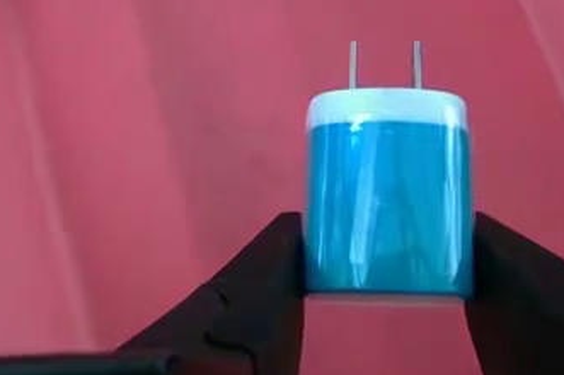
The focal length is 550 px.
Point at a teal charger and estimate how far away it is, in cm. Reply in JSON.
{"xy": [387, 132], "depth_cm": 9.2}
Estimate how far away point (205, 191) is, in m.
0.170
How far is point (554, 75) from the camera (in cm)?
18.7
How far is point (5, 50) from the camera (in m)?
0.175
